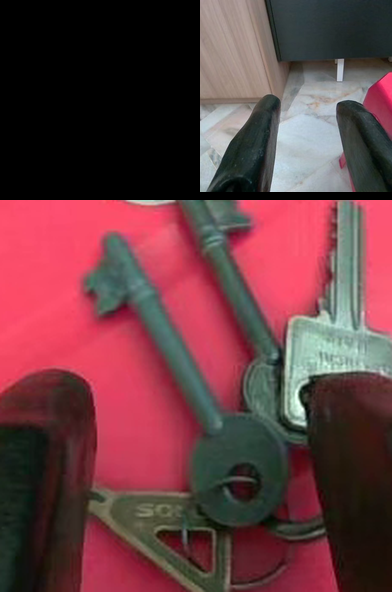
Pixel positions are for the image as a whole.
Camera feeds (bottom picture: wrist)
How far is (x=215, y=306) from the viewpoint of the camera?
5.42 inches

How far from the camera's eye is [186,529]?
11.7 cm

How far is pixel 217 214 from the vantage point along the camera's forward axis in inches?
5.62

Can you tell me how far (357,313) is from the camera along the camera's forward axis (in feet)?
0.426

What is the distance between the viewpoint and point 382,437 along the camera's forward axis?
74mm

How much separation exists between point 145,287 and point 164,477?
3.8 cm

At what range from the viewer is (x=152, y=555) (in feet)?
0.379

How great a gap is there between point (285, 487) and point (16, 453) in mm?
57

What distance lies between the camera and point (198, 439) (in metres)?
0.126

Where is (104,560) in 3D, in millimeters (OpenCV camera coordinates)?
(-16, 29, 120)

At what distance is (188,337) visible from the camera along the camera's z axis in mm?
136

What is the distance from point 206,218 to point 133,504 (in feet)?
0.199

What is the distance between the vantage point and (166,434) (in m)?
0.128

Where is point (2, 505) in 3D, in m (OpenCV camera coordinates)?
(-0.018, 0.010, 0.064)

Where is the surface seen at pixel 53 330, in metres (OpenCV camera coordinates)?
(-0.029, -0.013, 0.140)
